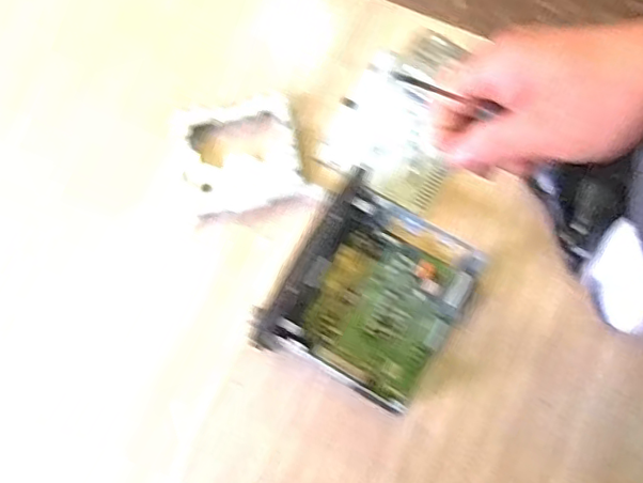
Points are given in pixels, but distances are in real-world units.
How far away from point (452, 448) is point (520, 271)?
0.698 ft

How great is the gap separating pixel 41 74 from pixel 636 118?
0.777 meters

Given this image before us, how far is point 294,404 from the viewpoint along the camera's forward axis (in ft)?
2.284

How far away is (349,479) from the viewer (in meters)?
0.669

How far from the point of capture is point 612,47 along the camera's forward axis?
0.283 m

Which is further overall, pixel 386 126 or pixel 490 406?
pixel 386 126

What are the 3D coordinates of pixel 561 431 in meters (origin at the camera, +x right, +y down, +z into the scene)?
(0.263, 0.208, 0.685)

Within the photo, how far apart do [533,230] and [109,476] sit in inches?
21.76

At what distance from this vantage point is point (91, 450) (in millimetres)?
715

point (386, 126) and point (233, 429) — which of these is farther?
point (386, 126)

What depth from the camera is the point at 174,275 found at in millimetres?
775

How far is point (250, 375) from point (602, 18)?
637 millimetres

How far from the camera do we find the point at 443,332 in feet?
2.258

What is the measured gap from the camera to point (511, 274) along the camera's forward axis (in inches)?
28.32

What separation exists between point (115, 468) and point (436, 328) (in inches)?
15.32

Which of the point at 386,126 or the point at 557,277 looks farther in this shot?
the point at 386,126

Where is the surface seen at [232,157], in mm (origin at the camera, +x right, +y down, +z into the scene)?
(-110, -103, 770)

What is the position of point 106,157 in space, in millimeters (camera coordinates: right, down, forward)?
(-290, -113, 842)

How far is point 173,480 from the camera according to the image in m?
0.678

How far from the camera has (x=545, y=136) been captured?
0.303 m

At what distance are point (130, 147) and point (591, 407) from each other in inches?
25.76
